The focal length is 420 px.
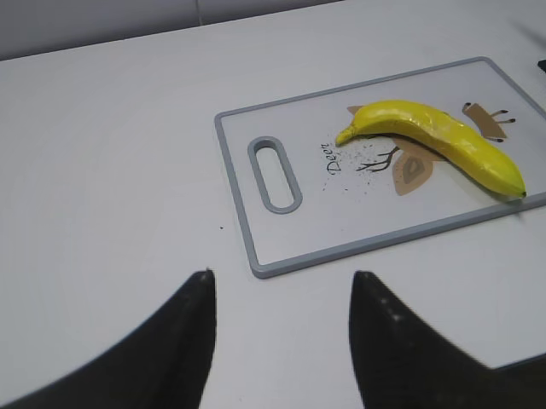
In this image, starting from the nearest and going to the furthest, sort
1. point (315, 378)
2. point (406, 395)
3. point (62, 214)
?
point (406, 395) < point (315, 378) < point (62, 214)

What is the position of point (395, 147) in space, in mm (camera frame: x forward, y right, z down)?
(452, 130, -48)

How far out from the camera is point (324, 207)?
0.409 m

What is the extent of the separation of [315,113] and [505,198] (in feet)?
0.720

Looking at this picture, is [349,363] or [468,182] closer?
[349,363]

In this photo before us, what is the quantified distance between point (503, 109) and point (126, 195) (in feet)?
1.404

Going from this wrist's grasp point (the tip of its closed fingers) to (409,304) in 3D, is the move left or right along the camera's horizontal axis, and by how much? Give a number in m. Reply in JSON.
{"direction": "right", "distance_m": 0.028}

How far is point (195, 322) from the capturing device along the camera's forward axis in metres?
0.101

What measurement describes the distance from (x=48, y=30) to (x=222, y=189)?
1.324ft

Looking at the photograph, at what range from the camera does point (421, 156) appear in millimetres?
442

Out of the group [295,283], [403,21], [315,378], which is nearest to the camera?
[315,378]

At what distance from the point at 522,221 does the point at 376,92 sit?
21.7 centimetres

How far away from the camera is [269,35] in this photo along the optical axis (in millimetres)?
611

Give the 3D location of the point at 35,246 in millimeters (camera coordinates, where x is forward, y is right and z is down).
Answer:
(405, -230, 53)

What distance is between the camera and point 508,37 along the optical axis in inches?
22.62

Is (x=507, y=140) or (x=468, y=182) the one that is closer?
(x=468, y=182)

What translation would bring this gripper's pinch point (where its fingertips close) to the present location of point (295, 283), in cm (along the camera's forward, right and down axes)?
(24.8, 1.6, 4.8)

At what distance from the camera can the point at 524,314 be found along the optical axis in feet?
1.118

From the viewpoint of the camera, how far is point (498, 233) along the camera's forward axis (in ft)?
1.278

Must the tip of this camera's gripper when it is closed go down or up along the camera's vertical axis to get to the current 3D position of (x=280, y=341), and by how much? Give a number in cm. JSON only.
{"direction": "down", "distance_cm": 8.8}

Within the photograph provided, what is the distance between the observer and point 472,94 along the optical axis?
50.0 centimetres

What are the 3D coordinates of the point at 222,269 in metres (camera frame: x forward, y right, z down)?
(0.380, -0.048, 0.071)

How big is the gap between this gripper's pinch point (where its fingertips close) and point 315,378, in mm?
229

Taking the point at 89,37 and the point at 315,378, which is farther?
the point at 89,37

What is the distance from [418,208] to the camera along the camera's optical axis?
0.403 meters

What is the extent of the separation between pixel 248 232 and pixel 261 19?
15.16 inches

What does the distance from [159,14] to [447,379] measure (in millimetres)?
674
